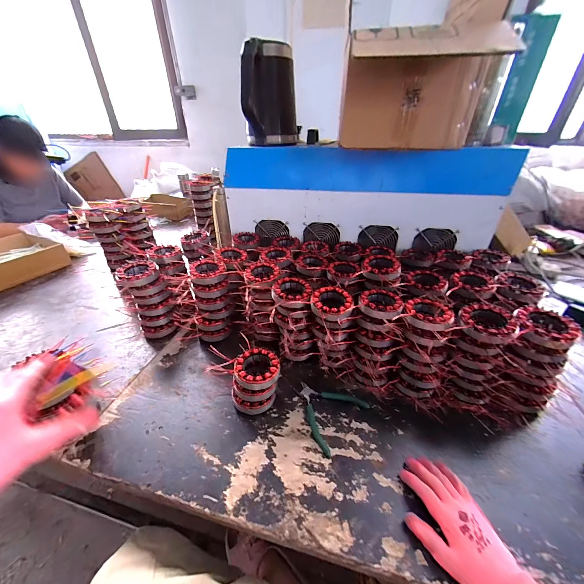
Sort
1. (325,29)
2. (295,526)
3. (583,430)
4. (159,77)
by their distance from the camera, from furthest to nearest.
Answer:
1. (159,77)
2. (325,29)
3. (583,430)
4. (295,526)

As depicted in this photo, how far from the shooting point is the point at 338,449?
449mm

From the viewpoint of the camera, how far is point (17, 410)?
0.26 metres

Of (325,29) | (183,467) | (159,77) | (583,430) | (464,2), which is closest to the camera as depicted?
(183,467)

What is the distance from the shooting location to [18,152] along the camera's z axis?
3.709 feet

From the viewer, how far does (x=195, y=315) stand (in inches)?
25.62

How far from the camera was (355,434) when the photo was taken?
18.61 inches

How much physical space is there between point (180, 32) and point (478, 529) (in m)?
2.50

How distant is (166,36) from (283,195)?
5.821ft

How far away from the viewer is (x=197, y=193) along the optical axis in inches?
43.92

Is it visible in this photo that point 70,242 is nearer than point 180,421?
No

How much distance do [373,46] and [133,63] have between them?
78.53 inches

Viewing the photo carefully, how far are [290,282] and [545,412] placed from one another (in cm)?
54.8

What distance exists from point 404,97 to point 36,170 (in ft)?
5.33

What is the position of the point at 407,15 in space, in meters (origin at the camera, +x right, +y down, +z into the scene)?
(0.468, -1.124, 1.031)

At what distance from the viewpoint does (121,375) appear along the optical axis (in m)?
0.56

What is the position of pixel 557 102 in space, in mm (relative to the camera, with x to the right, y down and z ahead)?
(1224, -875, 1171)

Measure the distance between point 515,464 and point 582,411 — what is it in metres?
0.20

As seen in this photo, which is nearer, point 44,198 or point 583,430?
point 583,430

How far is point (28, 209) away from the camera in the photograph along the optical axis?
1226mm

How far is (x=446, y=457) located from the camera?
438 mm

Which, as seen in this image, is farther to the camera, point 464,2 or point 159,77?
point 159,77

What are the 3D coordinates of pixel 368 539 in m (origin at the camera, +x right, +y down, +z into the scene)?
(0.104, 0.339, 0.347)
